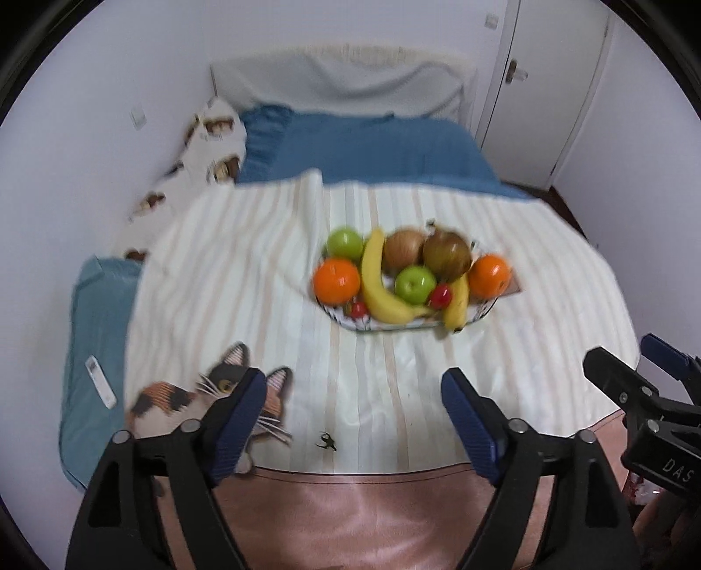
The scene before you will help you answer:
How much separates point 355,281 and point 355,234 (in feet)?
0.232

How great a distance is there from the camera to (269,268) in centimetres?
35.1

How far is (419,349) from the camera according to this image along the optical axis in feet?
1.098

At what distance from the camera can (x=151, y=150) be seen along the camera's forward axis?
2.477 ft

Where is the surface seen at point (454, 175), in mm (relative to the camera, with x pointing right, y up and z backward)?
(436, 532, -1002)

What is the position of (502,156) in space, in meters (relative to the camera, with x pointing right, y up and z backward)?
(1.163, 1.105, -1.617)

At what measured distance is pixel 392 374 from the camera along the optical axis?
324 millimetres

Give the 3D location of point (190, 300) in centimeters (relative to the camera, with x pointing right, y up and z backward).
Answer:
(-23.3, -0.2, -33.4)

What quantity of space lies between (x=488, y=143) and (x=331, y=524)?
217.4cm

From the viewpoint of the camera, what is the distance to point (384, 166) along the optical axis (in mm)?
1019

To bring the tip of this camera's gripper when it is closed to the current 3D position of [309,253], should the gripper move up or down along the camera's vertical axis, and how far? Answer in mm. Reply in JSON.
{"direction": "up", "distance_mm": 103}

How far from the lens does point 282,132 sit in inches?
45.08

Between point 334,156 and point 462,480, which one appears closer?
point 462,480

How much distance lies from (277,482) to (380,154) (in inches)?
47.27

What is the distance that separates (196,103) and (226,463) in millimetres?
1646

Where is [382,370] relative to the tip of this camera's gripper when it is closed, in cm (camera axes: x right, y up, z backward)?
(3.8, -5.4, -19.5)

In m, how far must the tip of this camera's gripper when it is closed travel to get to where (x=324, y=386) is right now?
0.179

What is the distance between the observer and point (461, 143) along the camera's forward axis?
1.143 meters

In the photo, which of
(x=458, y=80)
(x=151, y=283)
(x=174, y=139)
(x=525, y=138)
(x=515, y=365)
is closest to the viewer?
(x=515, y=365)

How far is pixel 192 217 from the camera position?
415 mm

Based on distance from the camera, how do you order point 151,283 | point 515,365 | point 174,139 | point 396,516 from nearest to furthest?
point 396,516 → point 515,365 → point 151,283 → point 174,139

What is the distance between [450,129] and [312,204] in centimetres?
131.3

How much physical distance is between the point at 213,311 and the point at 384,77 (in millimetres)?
1544

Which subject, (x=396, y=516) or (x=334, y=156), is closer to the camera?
(x=396, y=516)

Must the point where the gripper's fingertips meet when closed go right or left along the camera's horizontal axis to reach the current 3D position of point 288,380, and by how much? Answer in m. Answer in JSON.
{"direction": "left", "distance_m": 0.074}

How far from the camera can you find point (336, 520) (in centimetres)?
21.8

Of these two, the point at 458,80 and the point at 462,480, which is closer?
the point at 462,480
